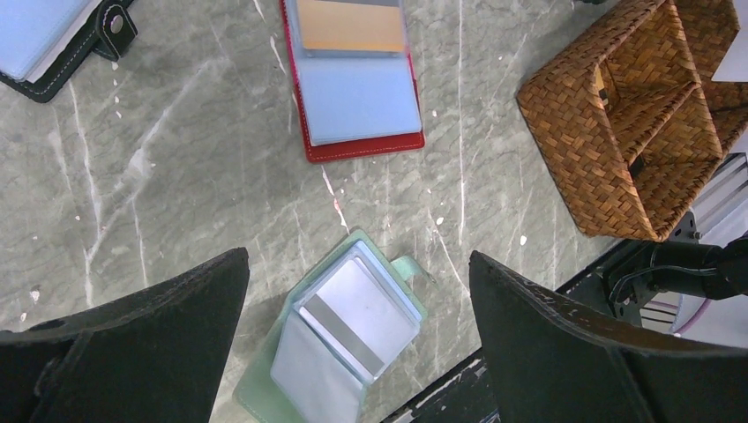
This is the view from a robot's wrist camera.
> Where's the card holder at [105, 35] relative to the claw, left or right?
left
> Which is the closer one to the gripper tips, the wicker basket at [632, 150] or the tan credit card at [359, 25]?
the tan credit card
> What is the remaining forward travel for the fingers to reach the card holder at [105, 35]?
11 centimeters
